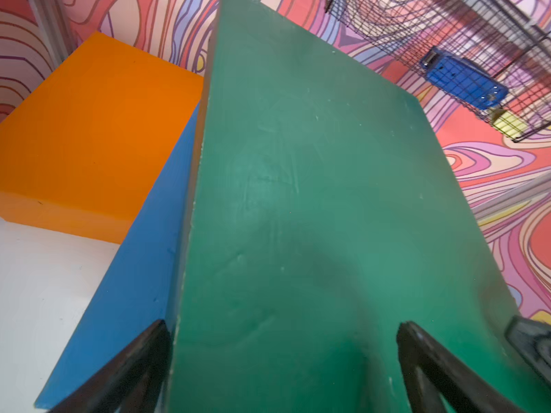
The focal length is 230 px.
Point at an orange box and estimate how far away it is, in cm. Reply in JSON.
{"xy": [63, 171], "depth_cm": 30.8}
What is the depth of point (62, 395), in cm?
14.7
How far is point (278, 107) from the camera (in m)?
0.157
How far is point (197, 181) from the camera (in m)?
0.107
